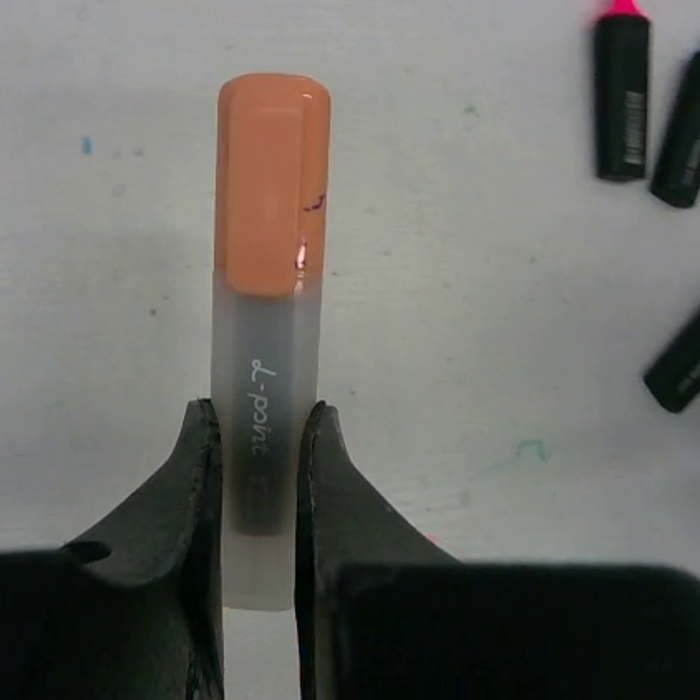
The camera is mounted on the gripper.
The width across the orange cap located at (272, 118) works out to 2.0cm.
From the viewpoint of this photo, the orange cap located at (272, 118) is 11.2cm away.
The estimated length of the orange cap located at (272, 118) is 3.9cm.
